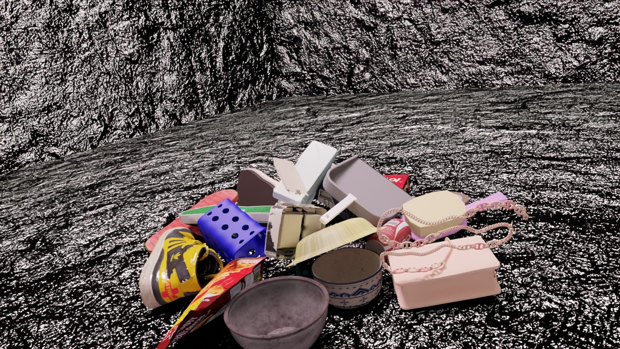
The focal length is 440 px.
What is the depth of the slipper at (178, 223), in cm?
104.3
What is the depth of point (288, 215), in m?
0.799
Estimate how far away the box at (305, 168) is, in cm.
97.0
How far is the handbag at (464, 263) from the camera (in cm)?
66.7
